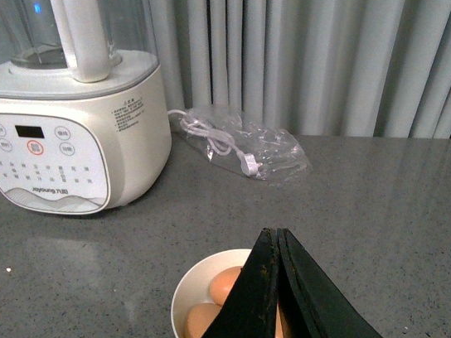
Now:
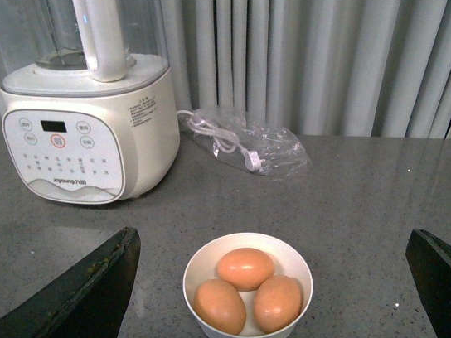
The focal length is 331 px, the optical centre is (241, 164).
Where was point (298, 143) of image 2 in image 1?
[296, 145]
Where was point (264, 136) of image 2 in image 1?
[261, 138]
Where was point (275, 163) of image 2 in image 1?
[273, 167]
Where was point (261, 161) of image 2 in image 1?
[258, 165]
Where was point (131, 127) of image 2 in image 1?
[116, 132]
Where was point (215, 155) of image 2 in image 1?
[210, 158]
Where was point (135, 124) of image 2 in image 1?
[120, 129]
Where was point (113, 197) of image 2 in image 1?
[97, 207]
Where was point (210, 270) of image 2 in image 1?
[202, 292]
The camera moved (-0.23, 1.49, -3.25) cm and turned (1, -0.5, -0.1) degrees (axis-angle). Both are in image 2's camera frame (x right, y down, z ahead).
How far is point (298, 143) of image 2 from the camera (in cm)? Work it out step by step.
Same point in image 1: (296, 145)
Lens distortion: small
Corrected for the turn = (296, 145) rotated by (-1, 0.5, 0.1) degrees = (299, 151)
Disparity in y = 151 - 143 = 8 px, too small to triangulate
Estimated depth: about 55.3 cm
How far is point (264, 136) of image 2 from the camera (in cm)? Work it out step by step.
Same point in image 1: (261, 138)
Lens distortion: small
Corrected for the turn = (261, 138) rotated by (-1, 0.5, 0.1) degrees = (264, 144)
Disparity in y = 144 - 136 = 8 px, too small to triangulate
Estimated depth: about 57.0 cm
